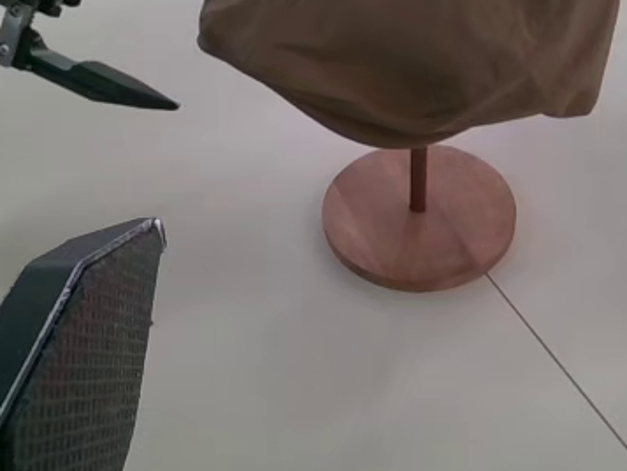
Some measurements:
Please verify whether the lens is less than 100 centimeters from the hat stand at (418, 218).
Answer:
yes
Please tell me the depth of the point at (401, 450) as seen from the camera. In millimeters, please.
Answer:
406 millimeters
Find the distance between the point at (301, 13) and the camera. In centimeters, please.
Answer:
34.5 centimeters
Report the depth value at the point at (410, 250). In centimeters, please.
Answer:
50.1 centimeters
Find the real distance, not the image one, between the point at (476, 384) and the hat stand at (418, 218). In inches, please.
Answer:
5.5 inches
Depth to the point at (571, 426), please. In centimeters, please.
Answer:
40.8 centimeters
